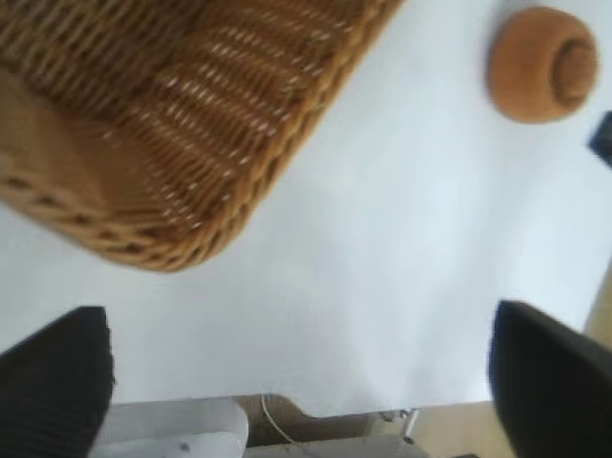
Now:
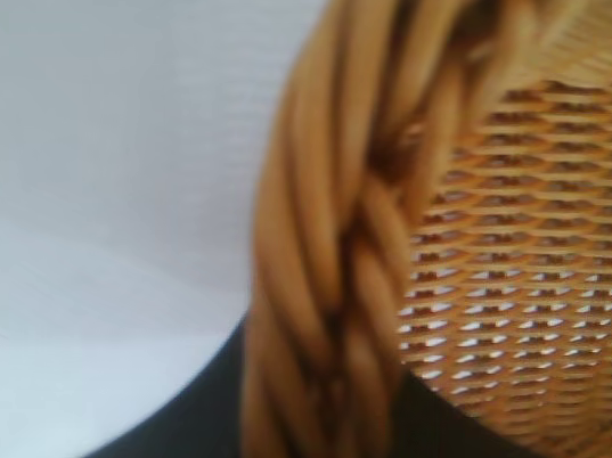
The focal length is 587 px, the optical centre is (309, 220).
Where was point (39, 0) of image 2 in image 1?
out of view
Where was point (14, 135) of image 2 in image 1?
out of view
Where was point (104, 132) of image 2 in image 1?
out of view
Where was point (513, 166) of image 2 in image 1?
out of view
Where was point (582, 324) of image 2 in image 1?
out of view
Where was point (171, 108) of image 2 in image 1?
out of view
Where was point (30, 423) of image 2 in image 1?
out of view
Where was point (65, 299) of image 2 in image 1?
out of view
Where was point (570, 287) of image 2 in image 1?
out of view
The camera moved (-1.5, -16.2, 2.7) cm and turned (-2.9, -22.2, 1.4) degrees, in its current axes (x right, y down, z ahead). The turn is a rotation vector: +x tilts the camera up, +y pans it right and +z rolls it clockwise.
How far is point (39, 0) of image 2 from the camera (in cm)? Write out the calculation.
Match in image 1: out of view, so can't triangulate
Depth ≈ 16.4 cm
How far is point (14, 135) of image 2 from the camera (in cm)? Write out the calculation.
Match in image 1: out of view, so can't triangulate
Depth ≈ 17.3 cm
